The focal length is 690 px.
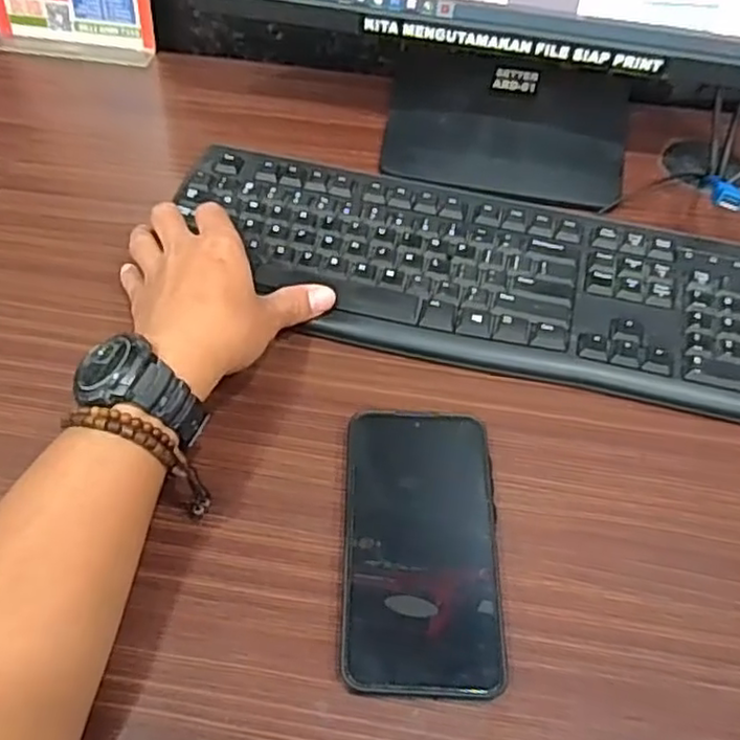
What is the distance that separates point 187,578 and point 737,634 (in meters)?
0.287

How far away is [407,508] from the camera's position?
36.8cm

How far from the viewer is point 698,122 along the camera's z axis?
0.633 metres

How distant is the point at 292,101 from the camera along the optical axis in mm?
650

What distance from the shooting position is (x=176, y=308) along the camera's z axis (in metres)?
0.364

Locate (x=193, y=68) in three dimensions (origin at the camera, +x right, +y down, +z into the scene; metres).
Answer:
(-0.165, -0.272, 0.660)

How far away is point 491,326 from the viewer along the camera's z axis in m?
0.453

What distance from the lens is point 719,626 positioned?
1.179ft

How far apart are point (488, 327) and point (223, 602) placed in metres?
0.237

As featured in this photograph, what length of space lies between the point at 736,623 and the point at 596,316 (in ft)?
0.656

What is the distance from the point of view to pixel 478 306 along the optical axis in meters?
0.462

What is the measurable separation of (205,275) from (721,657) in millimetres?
334

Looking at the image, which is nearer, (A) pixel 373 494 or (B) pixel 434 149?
(A) pixel 373 494

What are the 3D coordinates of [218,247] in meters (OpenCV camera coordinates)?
(-0.087, -0.068, 0.397)

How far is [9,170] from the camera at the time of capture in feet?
1.817

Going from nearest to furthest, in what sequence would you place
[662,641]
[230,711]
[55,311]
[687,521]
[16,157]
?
1. [230,711]
2. [662,641]
3. [687,521]
4. [55,311]
5. [16,157]

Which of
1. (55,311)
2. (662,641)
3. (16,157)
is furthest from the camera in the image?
(16,157)

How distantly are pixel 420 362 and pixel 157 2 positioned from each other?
0.453 metres

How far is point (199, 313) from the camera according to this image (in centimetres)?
36.0

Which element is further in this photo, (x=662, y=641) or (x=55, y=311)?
(x=55, y=311)

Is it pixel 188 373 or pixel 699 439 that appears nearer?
pixel 188 373

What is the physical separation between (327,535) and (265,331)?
0.122 m

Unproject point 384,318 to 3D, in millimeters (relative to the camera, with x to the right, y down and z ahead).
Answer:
(8, -31, 458)
